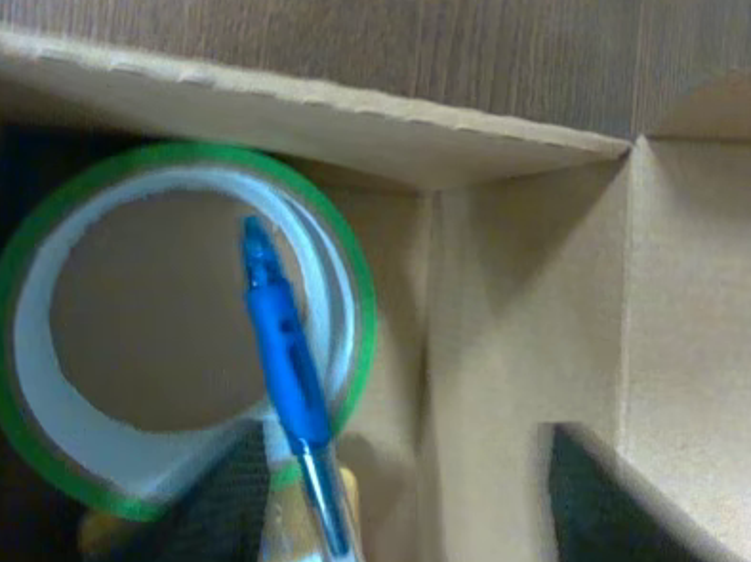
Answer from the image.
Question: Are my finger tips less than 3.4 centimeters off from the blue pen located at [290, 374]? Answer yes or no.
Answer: No.

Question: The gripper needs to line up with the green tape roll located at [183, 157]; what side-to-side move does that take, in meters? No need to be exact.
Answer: Left by 0.05 meters.

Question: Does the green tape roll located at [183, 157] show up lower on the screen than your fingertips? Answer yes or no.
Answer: No.

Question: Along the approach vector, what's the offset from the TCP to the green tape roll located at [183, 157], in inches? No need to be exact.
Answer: Approx. 3 inches.

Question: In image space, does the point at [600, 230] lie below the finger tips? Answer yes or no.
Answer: No.

